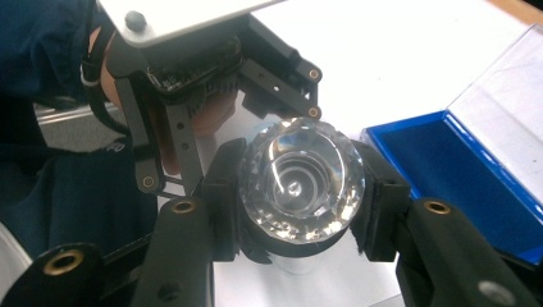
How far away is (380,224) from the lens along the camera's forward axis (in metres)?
0.076

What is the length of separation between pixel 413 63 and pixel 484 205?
0.632ft

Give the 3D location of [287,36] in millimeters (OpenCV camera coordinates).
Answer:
(21, -151, 359)

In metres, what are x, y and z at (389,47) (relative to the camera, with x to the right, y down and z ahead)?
(0.148, -0.131, 0.344)

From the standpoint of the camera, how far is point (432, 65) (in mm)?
323

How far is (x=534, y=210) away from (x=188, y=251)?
0.803ft

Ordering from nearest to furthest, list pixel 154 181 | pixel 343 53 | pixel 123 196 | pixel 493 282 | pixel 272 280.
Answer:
pixel 493 282 < pixel 154 181 < pixel 272 280 < pixel 123 196 < pixel 343 53

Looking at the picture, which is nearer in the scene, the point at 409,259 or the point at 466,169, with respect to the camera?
the point at 409,259

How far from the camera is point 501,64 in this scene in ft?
1.061

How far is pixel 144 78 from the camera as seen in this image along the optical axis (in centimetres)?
13.2

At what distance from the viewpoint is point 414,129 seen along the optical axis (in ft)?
0.796

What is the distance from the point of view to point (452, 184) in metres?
0.209

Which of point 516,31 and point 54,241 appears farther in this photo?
point 516,31

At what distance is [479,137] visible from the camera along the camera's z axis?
0.841 ft

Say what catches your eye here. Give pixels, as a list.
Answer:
- clear faceted knob (301,183)

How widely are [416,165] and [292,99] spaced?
0.435 ft

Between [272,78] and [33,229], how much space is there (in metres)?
0.236

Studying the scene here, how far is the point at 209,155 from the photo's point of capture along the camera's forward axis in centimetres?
24.3
